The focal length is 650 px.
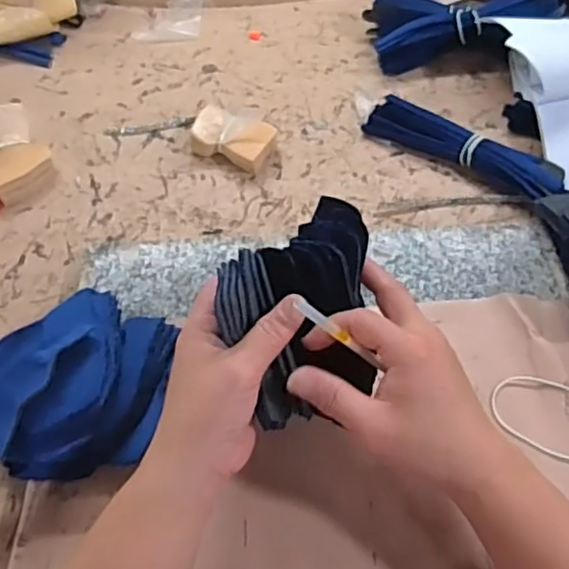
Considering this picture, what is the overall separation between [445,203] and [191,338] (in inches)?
12.01

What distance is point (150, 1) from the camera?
2.590 feet

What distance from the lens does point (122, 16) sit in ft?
2.578

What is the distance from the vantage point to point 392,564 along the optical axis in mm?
408

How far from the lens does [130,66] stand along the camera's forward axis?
735 millimetres

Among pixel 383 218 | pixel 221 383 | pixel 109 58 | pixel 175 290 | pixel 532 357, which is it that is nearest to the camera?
pixel 221 383

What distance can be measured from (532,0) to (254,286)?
49.2cm

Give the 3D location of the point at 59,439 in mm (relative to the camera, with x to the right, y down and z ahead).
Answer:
(-135, 92, 422)

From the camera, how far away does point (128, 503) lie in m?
0.362

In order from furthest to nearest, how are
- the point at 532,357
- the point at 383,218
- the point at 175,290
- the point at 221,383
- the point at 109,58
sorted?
the point at 109,58
the point at 383,218
the point at 175,290
the point at 532,357
the point at 221,383

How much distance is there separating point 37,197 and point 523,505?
1.618 ft

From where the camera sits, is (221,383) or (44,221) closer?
(221,383)

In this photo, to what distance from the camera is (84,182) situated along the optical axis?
63.3cm

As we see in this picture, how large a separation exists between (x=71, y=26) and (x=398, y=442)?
65.8 centimetres

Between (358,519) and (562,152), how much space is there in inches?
15.61

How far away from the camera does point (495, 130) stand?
64.9 centimetres

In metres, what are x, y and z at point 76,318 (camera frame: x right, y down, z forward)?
(-0.142, 0.021, 0.470)

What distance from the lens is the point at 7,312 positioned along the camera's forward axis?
1.817 feet

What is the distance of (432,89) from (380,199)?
0.172 m

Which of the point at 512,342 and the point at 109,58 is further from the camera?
the point at 109,58

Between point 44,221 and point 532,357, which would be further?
point 44,221

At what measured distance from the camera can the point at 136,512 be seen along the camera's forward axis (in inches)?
14.19

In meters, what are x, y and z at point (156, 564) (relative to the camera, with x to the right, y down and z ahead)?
(-0.064, 0.142, 0.360)
